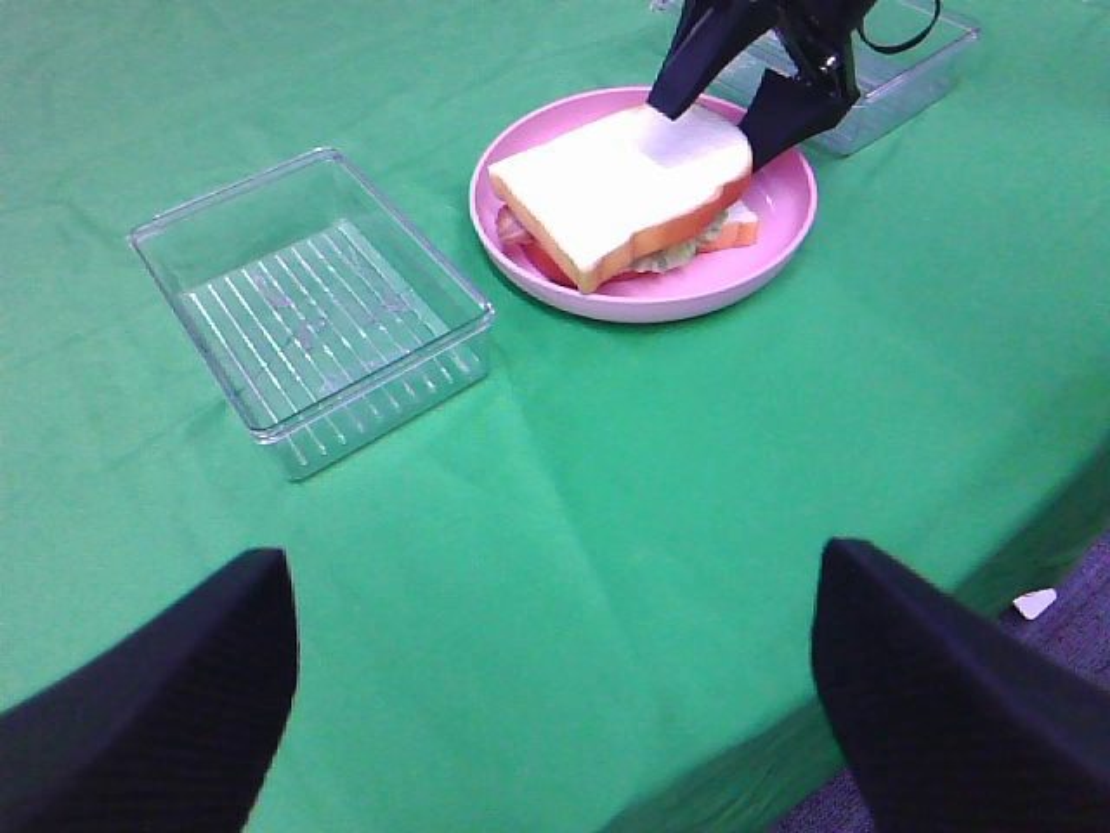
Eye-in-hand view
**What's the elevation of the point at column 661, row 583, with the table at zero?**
0.0 centimeters

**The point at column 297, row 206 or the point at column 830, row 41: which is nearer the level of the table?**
the point at column 297, row 206

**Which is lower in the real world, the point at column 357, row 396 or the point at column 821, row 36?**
the point at column 357, row 396

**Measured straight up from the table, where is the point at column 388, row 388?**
3.2 centimeters

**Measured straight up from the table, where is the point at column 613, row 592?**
0.0 centimeters

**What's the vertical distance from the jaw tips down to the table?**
24.5 centimeters

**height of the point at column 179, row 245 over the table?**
2.7 centimeters

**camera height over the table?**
35.7 centimeters

